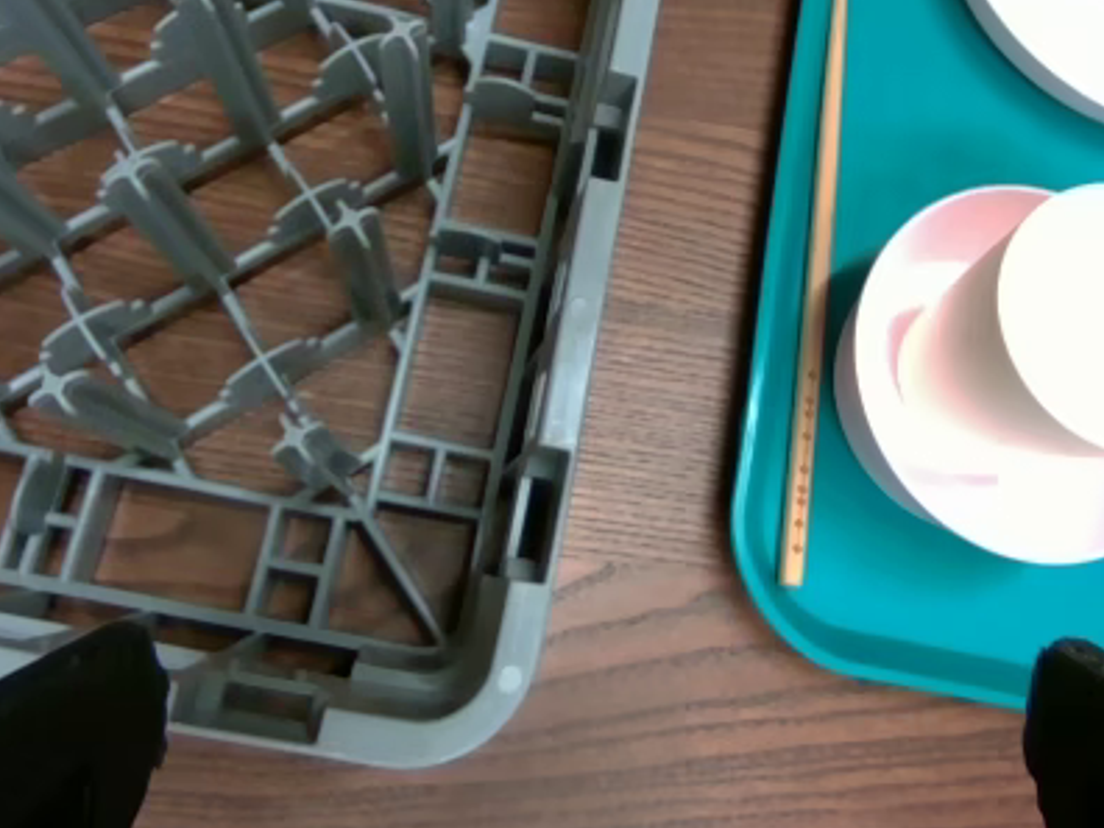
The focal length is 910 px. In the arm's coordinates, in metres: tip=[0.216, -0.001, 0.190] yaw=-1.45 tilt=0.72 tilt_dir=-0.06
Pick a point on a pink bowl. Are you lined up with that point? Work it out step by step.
Pink bowl: pixel (1058, 508)
Spot straight below the gripper: (519, 628)
Error right in the image ≈ 0.173 m
Error up in the image ≈ 0.034 m
Image right, in the arm's axes = (cos(yaw), sin(yaw)) = (cos(-1.45), sin(-1.45)) = (0.121, -0.993)
Image up, in the arm's axes = (-sin(yaw), cos(yaw)) = (0.993, 0.121)
Move = error right × image right + error up × image up = 0.173 × (0.121, -0.993) + 0.034 × (0.993, 0.121) = (0.055, -0.168) m
Target = tip + move = (0.216, -0.001) + (0.055, -0.168) = (0.271, -0.169) m
Length of the move = √(0.055² + (-0.168)²) = 0.177 m
Lined up (within 0.02 m)? 0.177 ≥ 0.02, so no
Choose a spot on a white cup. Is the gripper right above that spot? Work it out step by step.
White cup: pixel (1083, 349)
Spot straight below the gripper: (519, 628)
Error right in the image ≈ 0.147 m
Error up in the image ≈ 0.071 m
Image right, in the arm's axes = (cos(yaw), sin(yaw)) = (cos(-1.45), sin(-1.45)) = (0.121, -0.993)
Image up, in the arm's axes = (-sin(yaw), cos(yaw)) = (0.993, 0.121)
Move = error right × image right + error up × image up = 0.147 × (0.121, -0.993) + 0.071 × (0.993, 0.121) = (0.088, -0.137) m
Target = tip + move = (0.216, -0.001) + (0.088, -0.137) = (0.304, -0.138) m
Length of the move = √(0.088² + (-0.137)²) = 0.163 m
Lined up (within 0.02 m)? 0.163 ≥ 0.02, so no
